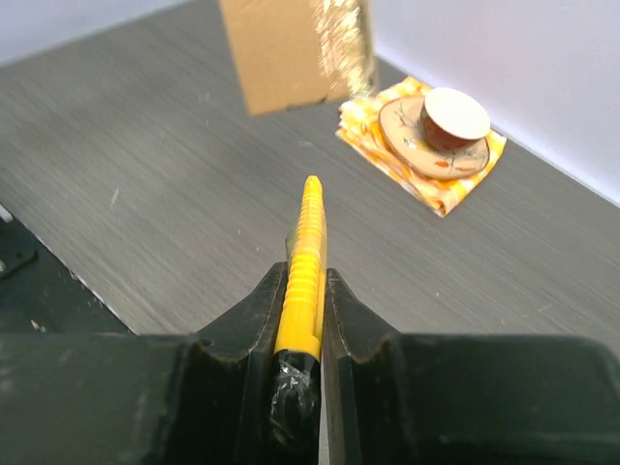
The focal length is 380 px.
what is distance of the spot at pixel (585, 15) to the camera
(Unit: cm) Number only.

58.7

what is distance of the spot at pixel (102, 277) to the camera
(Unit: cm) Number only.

43.6

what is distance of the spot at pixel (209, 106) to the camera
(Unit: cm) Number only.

62.3

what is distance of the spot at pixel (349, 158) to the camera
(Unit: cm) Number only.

61.9

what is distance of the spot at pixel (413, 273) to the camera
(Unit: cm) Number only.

52.2

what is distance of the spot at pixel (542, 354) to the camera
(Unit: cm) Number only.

3.3

